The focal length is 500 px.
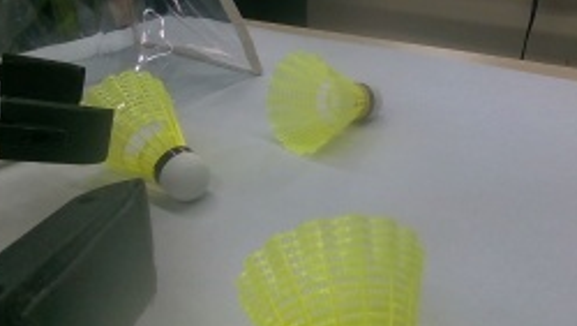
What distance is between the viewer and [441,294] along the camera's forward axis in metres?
0.203

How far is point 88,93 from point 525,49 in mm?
1504

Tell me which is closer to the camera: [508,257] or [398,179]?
[508,257]

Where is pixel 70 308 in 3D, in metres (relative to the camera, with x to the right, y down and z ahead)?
(-0.028, 0.019, 0.067)

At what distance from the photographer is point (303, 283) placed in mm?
148

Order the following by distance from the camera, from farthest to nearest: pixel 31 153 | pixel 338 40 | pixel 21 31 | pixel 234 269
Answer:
1. pixel 338 40
2. pixel 21 31
3. pixel 234 269
4. pixel 31 153

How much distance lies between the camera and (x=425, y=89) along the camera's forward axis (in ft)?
1.351

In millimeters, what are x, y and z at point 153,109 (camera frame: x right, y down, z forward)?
(-76, -31, 298)

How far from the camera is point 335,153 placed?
0.322 m

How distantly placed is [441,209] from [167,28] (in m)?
0.292

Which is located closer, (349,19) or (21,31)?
(21,31)

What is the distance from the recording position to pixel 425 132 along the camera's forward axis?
0.338 meters

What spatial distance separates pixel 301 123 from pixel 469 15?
1.436m

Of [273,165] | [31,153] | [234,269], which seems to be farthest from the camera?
[273,165]

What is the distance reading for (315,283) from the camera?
0.148m

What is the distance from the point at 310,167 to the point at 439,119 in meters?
0.113

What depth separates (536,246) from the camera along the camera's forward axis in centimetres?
22.2

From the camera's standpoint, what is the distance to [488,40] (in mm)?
1564

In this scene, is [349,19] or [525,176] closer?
[525,176]

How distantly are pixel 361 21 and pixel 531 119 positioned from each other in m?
1.602

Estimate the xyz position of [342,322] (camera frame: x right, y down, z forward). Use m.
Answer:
(0.016, 0.045, 0.141)

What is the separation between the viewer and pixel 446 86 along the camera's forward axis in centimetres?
41.2

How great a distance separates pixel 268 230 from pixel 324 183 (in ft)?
0.168
